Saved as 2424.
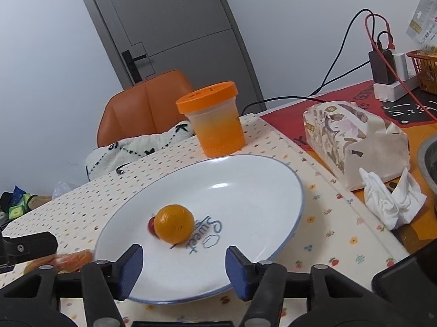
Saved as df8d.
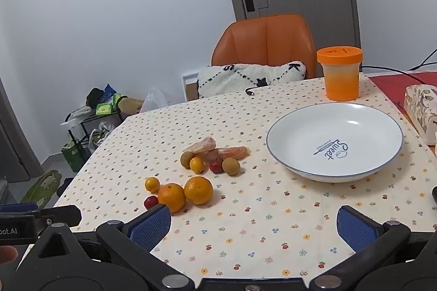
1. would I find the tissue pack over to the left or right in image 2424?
right
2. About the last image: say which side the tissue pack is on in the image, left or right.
right
